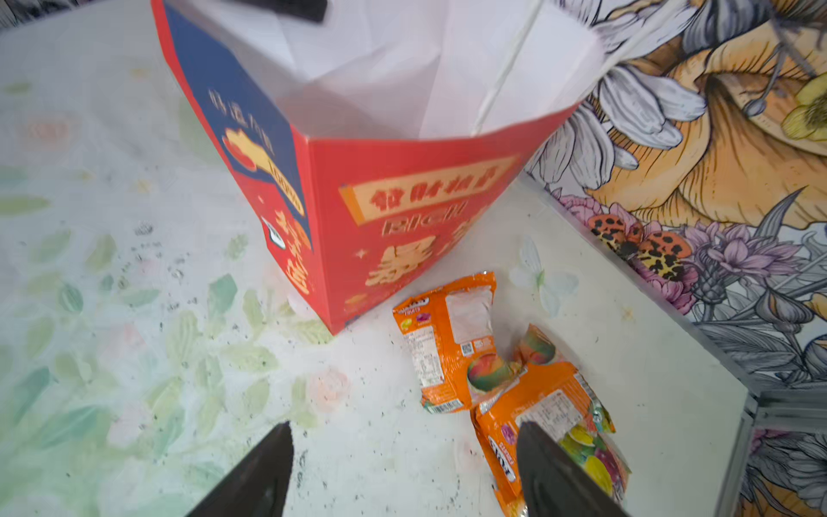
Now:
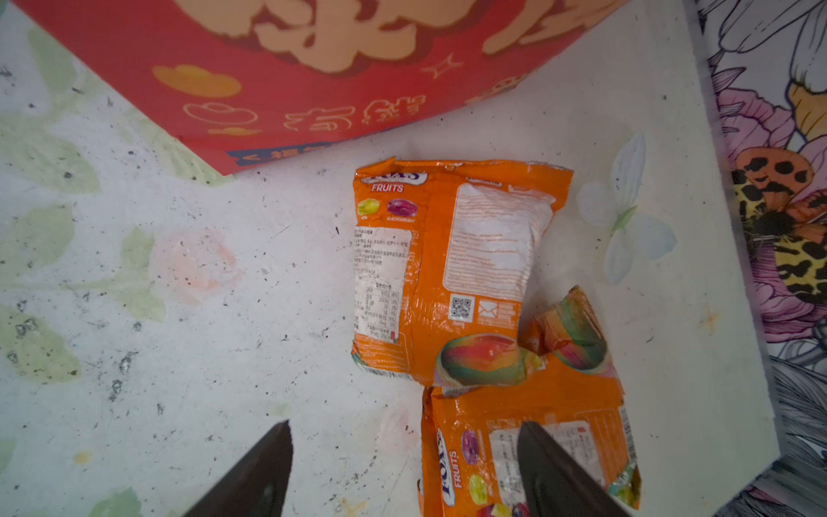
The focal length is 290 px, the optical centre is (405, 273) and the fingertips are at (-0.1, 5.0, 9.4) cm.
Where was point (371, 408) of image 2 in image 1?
[444, 445]
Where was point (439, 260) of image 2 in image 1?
[449, 332]
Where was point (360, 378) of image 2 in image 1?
[431, 425]
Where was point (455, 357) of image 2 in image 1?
[474, 374]
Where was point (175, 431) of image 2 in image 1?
[336, 499]
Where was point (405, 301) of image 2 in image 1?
[441, 358]
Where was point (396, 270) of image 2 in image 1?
[431, 345]
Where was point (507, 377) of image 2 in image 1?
[503, 375]
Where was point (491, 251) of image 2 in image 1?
[469, 319]
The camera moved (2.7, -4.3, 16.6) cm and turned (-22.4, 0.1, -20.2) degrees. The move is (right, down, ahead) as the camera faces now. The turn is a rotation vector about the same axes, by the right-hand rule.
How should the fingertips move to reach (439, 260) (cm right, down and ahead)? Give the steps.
In image 1: (449, 332)
Lens distortion: small, but non-square pixels can throw off triangulation
Depth: about 15.0 cm
Right of the camera = (x - centre x) * depth / focal length = (439 - 405) * 15.0 / 290 = 1.8 cm
Down from the camera = (y - centre y) * depth / focal length = (260 - 273) * 15.0 / 290 = -0.7 cm
From the fingertips = (right, down, depth) - fingertips = (1.8, -0.7, 15.0) - (-0.1, 5.0, 9.4) = (1.9, -5.7, 5.6) cm
Between the fingers? no
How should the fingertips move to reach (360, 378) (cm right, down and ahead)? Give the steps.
In image 1: (431, 425)
Lens distortion: small, but non-square pixels can throw off triangulation
Depth: about 21.0 cm
Right of the camera: about -3.2 cm
Down from the camera: about 7.1 cm
From the fingertips = (right, down, depth) - fingertips = (-3.2, 7.1, 21.0) - (-0.1, 5.0, 9.4) = (-3.1, 2.1, 11.6) cm
Between the fingers? no
